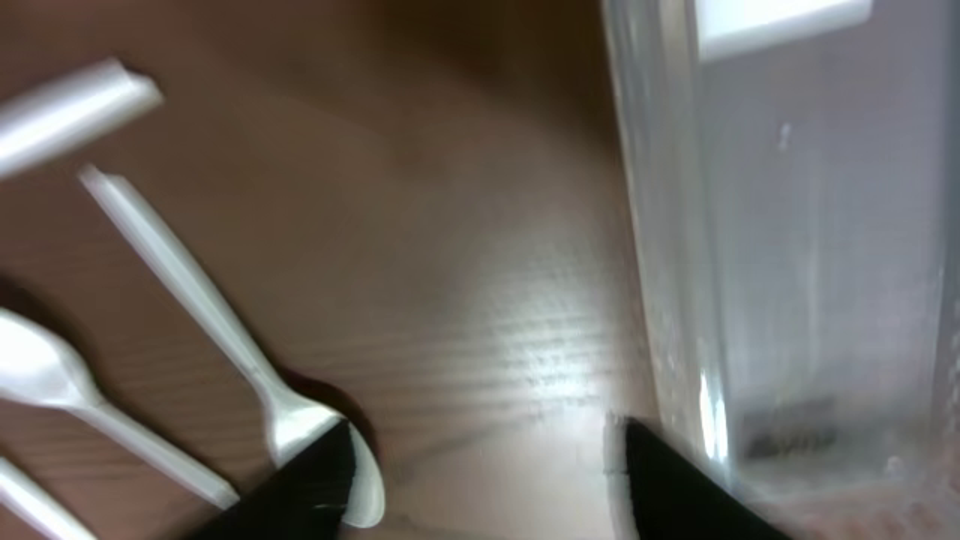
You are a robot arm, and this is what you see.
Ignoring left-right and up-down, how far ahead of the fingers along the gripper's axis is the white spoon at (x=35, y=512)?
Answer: 8.3 centimeters
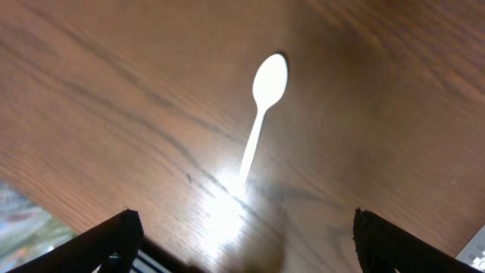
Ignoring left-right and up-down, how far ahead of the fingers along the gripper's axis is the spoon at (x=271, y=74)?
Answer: 23.4 centimeters
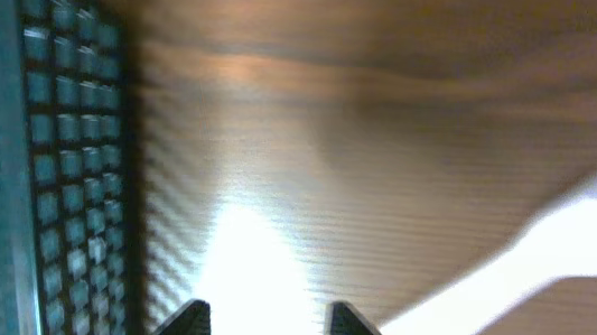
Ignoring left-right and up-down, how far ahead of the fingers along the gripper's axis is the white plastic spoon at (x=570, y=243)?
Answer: 6.8 centimeters
